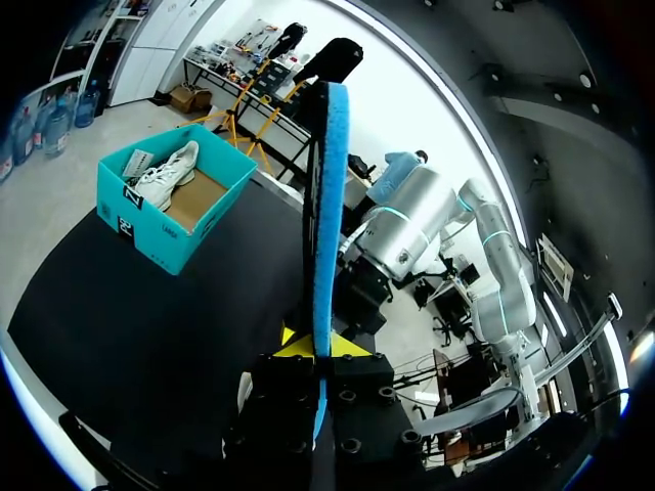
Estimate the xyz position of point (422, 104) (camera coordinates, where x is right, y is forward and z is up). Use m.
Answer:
(1.354, 2.283, 2.034)

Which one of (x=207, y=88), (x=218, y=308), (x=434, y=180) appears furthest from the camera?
(x=207, y=88)

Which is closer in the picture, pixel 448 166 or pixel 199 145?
pixel 199 145

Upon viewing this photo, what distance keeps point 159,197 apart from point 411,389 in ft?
8.784

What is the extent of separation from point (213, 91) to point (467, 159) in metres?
4.062

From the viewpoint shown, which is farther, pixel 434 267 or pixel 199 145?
pixel 434 267

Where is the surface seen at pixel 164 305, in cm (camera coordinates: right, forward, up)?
(-33.1, 34.6, -11.3)

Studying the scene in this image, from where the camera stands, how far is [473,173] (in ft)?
9.029

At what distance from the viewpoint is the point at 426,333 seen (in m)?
3.011

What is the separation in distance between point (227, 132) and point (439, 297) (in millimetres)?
4809

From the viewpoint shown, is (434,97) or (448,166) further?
(448,166)

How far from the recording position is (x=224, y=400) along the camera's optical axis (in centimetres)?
31.5

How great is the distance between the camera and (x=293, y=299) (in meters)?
0.625

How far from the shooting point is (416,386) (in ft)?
6.592

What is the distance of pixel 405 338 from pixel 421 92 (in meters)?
3.346

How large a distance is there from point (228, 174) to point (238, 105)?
8.790 feet

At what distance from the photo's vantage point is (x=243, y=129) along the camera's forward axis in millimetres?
2782

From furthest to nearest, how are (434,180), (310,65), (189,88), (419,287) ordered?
1. (419,287)
2. (189,88)
3. (310,65)
4. (434,180)

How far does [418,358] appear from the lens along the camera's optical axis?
94.63 inches

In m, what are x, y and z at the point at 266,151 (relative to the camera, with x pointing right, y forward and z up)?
(-0.904, 3.020, 1.533)

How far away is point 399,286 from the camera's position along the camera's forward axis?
8.739 ft

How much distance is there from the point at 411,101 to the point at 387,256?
120.87 inches

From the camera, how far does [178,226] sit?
0.313m
